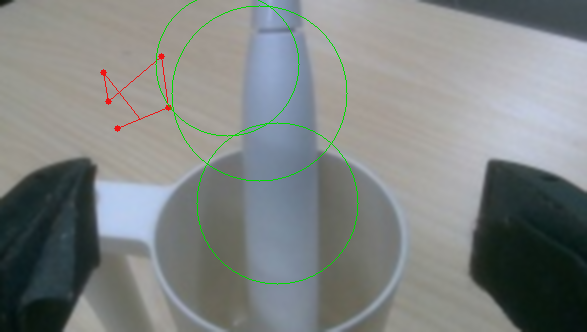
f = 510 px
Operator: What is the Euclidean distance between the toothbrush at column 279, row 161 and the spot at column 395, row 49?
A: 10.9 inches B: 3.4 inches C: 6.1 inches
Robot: A: 10.9 inches
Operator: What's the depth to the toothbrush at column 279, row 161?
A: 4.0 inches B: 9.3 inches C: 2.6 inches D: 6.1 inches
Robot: D: 6.1 inches
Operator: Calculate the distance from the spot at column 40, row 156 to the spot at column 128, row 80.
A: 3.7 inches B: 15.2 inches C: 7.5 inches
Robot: A: 3.7 inches
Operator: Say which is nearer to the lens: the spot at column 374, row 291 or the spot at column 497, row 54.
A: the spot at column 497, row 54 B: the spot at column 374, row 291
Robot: B: the spot at column 374, row 291
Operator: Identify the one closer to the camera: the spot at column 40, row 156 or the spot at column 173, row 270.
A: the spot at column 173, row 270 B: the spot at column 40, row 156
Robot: A: the spot at column 173, row 270
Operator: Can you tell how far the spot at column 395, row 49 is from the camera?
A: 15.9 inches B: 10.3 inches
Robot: A: 15.9 inches
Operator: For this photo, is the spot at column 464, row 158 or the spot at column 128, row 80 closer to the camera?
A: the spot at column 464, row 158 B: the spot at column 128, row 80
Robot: A: the spot at column 464, row 158
